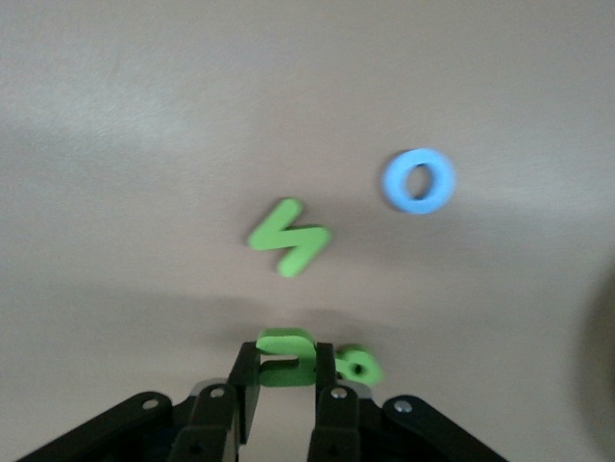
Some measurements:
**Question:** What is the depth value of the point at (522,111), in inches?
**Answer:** 7.6

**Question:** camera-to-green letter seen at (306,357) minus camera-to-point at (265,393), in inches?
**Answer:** -2.1

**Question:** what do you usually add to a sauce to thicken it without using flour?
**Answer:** a cornstarch slurry

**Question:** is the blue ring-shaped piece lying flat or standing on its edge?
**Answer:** It's lying flat on the surface.

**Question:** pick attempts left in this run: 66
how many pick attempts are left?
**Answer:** There are 66 pick attempts left.

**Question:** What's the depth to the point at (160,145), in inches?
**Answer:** 7.2

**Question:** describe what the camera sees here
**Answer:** A black two-finger gripper reaches in from the bottom over a plain greyish surface with a few green foam-like characters and a blue ring-shaped one lying on it.

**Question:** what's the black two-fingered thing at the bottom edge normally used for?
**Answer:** gripping and picking up objects

